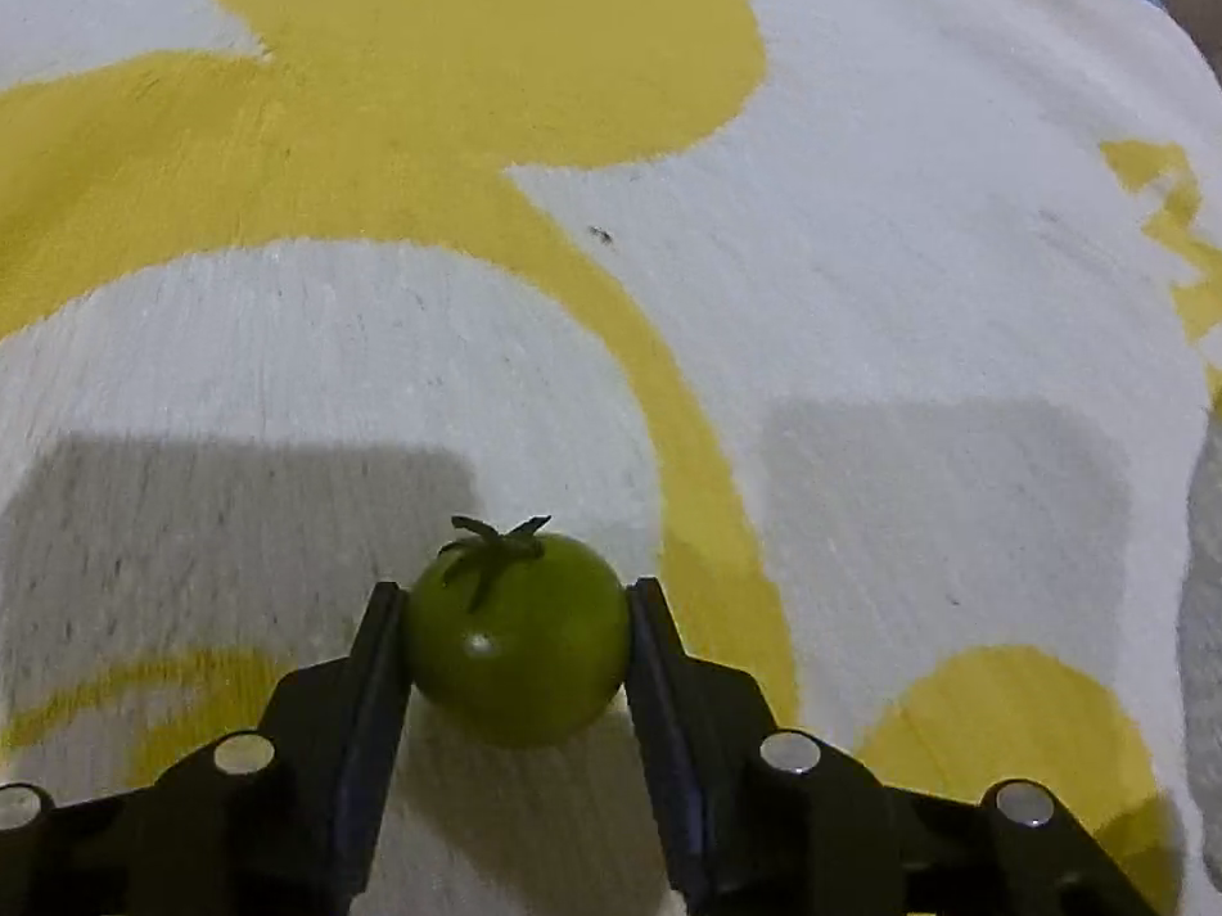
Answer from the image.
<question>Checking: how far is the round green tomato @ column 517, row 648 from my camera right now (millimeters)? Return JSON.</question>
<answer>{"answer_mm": 102}</answer>
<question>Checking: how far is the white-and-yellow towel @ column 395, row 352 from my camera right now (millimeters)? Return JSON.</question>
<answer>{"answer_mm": 157}</answer>
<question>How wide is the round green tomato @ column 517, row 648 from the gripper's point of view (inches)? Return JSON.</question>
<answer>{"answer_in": 1.3}</answer>
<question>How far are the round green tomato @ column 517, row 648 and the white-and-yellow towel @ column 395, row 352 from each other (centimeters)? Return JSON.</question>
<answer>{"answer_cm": 7.3}</answer>
